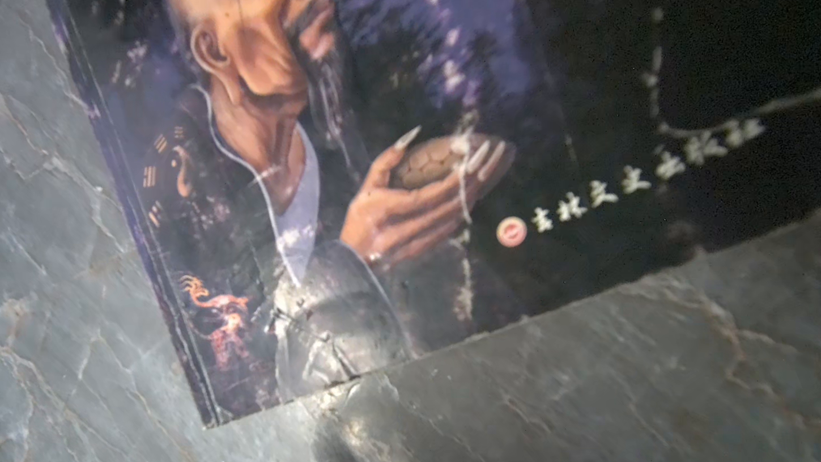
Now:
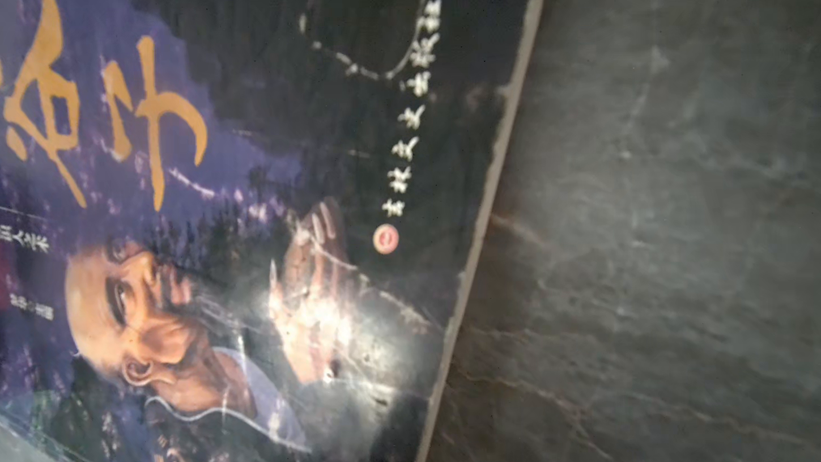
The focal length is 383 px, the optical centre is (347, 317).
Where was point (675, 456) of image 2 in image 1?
out of view
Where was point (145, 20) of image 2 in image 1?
out of view
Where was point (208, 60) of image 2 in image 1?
out of view
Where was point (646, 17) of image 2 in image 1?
out of view
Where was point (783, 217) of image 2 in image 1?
out of view
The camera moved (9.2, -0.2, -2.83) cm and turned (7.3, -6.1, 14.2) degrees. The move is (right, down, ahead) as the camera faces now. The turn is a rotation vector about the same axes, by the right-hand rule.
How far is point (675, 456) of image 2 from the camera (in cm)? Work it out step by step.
In image 1: out of view, so can't triangulate
Depth by eye ~ 7.9 cm
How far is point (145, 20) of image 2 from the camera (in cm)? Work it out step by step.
In image 1: out of view, so can't triangulate
Depth by eye ~ 9.0 cm
